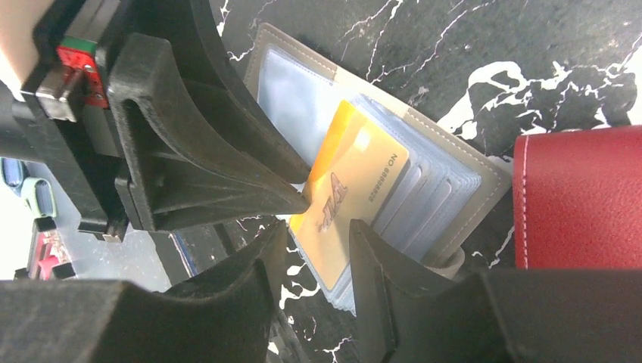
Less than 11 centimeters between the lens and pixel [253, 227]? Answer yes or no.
No.
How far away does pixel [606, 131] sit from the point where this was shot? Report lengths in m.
~0.103 meters.
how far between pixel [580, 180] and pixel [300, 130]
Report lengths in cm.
~12.6 centimeters.
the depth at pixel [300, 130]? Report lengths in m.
~0.182 meters.
